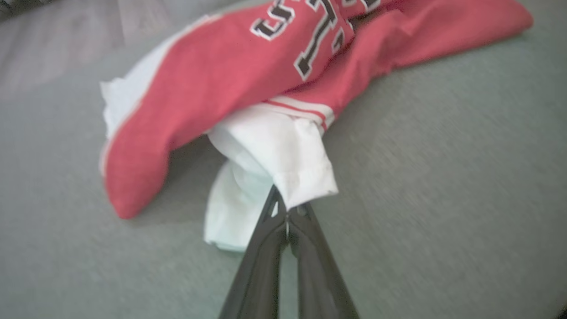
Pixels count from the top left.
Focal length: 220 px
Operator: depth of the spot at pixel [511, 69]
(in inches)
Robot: approximately 7.4 inches
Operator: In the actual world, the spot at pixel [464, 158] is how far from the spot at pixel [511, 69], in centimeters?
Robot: approximately 11.4 centimeters
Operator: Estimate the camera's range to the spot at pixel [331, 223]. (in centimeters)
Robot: approximately 14.2 centimeters
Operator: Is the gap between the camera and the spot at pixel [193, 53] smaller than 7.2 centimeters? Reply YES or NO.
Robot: NO
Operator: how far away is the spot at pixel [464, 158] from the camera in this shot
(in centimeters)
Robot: approximately 15.4 centimeters
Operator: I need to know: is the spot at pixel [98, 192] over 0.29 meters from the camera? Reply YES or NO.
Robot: NO
